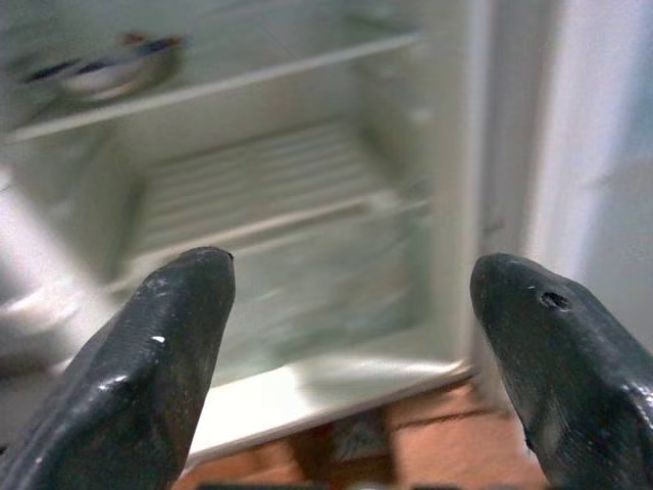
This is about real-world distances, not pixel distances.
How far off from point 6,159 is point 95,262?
134mm

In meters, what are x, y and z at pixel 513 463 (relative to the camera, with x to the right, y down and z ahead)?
(0.220, 0.264, 0.500)

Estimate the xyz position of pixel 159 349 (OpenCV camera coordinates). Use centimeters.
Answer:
(-2.5, 1.5, 6.1)

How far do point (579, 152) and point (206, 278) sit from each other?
0.796ft

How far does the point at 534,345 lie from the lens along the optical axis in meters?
0.075

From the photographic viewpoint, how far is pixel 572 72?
232 mm

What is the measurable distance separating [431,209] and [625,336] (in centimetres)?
42.5

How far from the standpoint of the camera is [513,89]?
0.288 m

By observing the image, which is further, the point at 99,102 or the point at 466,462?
the point at 466,462

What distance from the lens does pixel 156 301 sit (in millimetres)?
68

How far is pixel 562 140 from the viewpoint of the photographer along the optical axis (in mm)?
253

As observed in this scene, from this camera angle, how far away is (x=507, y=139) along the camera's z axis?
31.2 centimetres

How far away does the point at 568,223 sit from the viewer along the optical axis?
27.1 cm

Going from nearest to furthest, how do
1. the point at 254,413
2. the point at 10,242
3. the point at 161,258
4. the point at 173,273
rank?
the point at 173,273 < the point at 10,242 < the point at 161,258 < the point at 254,413

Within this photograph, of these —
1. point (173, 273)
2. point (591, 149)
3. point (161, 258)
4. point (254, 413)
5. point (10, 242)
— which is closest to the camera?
point (173, 273)

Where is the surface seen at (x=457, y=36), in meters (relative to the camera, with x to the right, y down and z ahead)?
(0.101, -0.167, 0.331)

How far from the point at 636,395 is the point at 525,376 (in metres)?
0.023

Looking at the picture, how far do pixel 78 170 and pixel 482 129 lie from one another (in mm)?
414

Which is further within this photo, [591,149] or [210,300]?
[591,149]

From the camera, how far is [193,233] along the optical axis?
0.466m

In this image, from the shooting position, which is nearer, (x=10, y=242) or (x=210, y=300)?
(x=210, y=300)

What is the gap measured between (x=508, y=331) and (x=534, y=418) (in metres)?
0.017

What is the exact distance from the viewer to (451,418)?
1.817 feet
